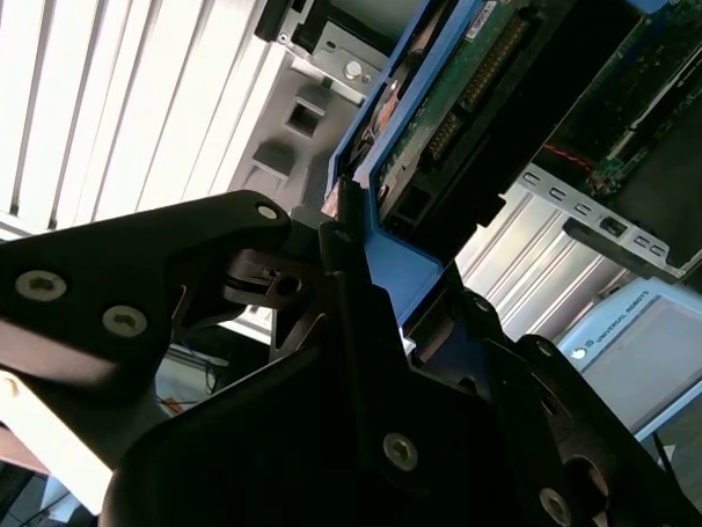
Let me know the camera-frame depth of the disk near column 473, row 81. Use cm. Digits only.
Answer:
12.0
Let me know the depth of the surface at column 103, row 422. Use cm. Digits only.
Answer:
6.6
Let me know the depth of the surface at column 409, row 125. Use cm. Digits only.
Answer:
15.0
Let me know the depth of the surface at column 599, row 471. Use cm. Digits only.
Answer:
9.6
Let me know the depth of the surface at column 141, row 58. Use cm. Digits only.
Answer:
41.2
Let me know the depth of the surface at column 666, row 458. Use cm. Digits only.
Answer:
184.7
